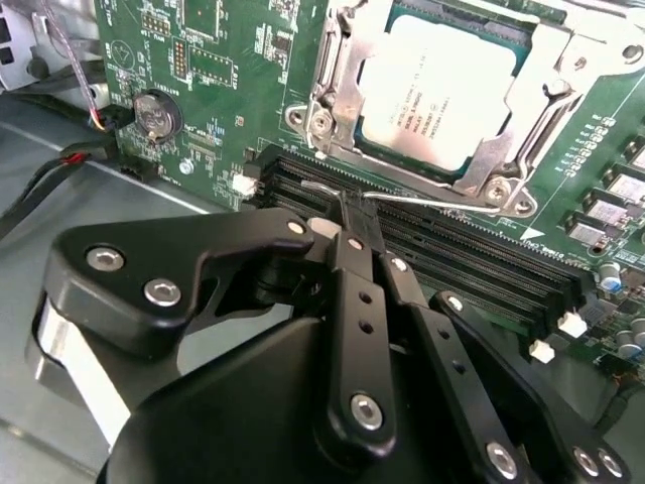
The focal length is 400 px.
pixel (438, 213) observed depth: 0.164 m
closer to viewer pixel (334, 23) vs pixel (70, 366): Pixel (70, 366)
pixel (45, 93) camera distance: 0.219 m
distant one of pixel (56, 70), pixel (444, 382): Pixel (56, 70)
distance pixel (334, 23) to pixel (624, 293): 0.149 m
